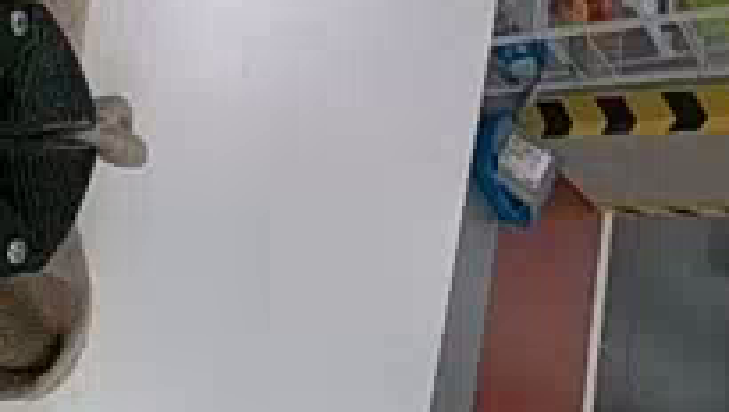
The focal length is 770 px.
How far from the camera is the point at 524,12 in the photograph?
85.05 inches

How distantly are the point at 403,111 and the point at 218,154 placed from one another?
13.6 cm

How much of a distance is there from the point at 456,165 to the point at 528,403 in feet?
7.364

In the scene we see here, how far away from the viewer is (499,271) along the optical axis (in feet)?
7.810

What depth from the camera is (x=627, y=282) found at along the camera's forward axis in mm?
3378

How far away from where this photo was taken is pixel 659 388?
371.9 centimetres

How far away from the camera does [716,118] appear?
207.5cm

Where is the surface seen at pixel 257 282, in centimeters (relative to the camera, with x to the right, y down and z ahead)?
(-4.5, 3.2, 32.9)

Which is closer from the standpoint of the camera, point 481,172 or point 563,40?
point 563,40

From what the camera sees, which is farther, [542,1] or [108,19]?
[542,1]

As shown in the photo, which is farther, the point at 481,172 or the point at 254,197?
the point at 481,172

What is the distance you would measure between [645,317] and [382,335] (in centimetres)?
341.7

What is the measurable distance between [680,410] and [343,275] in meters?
4.090

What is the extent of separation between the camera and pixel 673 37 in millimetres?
2056

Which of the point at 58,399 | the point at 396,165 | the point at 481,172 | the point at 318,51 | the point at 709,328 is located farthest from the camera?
the point at 709,328

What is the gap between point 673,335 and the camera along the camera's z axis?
3931 mm

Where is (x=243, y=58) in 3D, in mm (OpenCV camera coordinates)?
(-51, -63, 321)

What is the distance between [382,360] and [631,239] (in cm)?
323.5

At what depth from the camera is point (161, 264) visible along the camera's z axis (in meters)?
0.288

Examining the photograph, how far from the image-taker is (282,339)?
1.121 feet

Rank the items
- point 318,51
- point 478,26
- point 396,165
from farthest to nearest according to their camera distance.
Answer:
point 478,26, point 396,165, point 318,51

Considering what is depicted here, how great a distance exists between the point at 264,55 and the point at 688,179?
2.427 m

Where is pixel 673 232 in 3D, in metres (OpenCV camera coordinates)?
(1.576, 0.129, 3.982)
